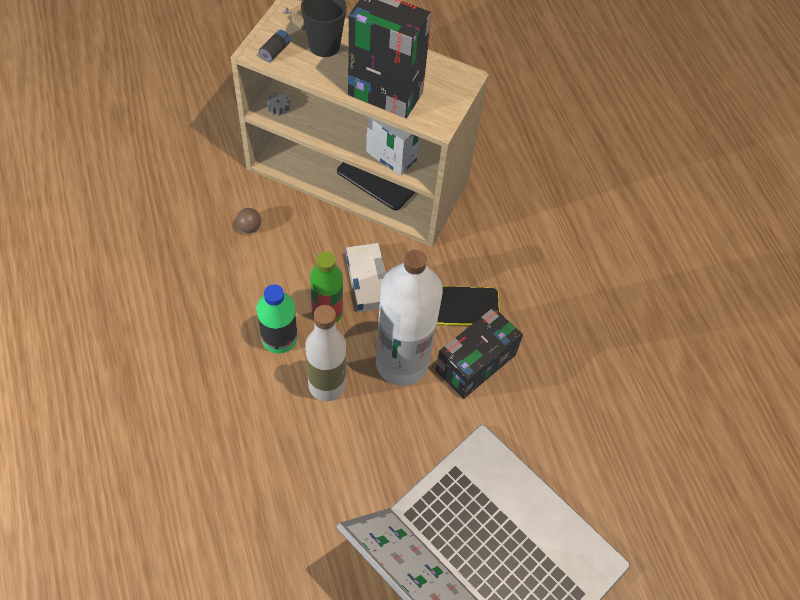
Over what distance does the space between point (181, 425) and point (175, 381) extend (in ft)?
0.253

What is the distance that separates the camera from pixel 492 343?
1.435m

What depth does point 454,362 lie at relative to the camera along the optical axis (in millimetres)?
1415

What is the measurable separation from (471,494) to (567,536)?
0.154 m

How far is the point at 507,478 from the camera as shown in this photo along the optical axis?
4.564 feet

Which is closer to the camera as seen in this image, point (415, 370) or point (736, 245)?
point (415, 370)

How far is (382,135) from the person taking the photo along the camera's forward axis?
1457 mm

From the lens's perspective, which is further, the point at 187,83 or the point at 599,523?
the point at 187,83

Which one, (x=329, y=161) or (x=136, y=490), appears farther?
(x=329, y=161)

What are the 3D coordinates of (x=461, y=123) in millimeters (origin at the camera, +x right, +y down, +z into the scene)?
(95, -271, 1399)

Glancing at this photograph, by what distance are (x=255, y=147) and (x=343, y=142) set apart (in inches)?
7.95

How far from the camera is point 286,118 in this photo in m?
1.553

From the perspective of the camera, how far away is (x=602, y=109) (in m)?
1.798

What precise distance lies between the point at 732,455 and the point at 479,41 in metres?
0.961

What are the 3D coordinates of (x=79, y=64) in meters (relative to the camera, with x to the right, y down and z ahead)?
(-0.628, -0.461, 1.782)

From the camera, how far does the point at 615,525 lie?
1.376 meters

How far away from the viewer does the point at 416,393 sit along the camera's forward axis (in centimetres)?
146.7
